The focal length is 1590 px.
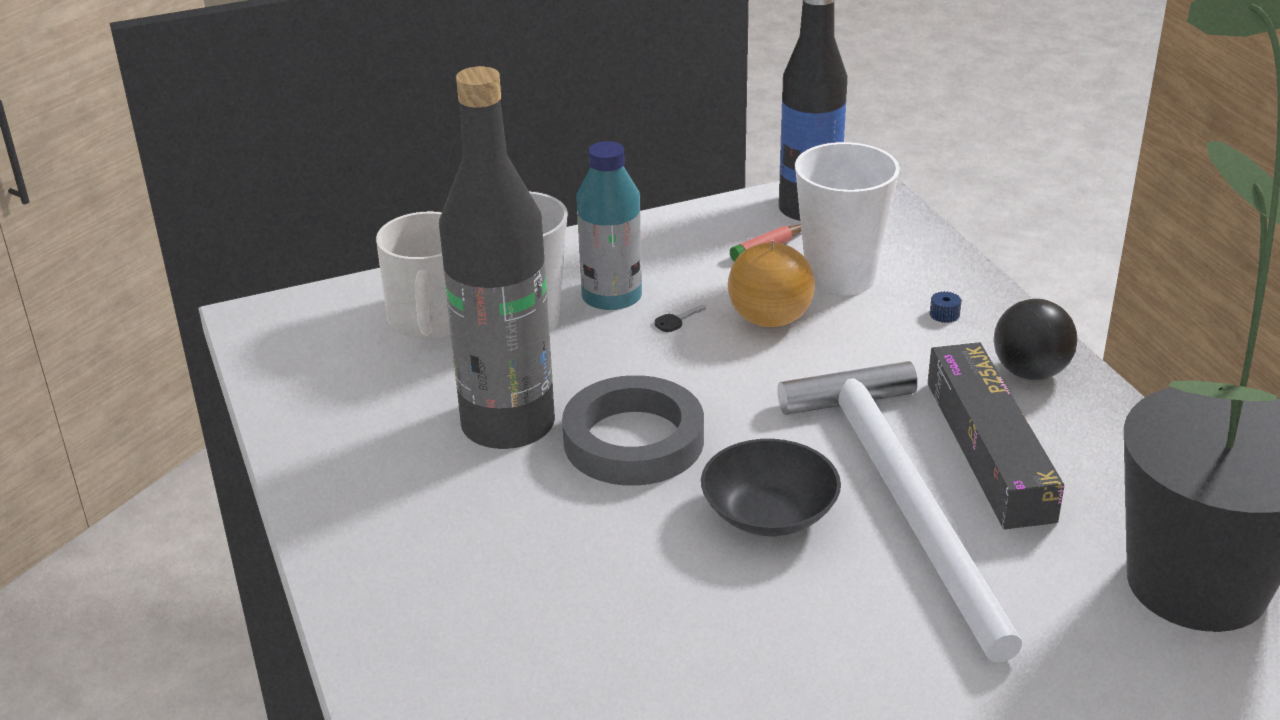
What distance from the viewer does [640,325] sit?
4.544ft

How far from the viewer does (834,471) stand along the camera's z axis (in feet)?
3.83

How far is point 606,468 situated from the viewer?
1.20 meters

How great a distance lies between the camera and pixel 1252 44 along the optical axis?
1.57 m

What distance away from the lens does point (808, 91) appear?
4.750ft

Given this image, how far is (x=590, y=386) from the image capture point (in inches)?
50.06

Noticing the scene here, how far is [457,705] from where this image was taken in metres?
1.03

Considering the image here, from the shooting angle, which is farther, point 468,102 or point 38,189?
point 38,189

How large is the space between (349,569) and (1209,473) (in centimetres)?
59.0

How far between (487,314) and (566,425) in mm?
116

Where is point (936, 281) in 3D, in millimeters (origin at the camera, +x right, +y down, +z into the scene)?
(268, -71, 1433)

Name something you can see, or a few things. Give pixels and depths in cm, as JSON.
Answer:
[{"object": "cup", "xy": [845, 215], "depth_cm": 135.8}, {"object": "bowl", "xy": [770, 486], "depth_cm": 119.5}]

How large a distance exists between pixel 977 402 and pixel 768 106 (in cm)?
266.4

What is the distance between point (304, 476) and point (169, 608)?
1.33m

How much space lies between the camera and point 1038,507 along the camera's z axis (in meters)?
1.15

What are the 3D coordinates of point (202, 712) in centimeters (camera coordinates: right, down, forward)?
(-62.3, 50.2, 225.8)

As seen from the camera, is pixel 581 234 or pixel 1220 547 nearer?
pixel 1220 547

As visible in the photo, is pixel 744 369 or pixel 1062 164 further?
pixel 1062 164
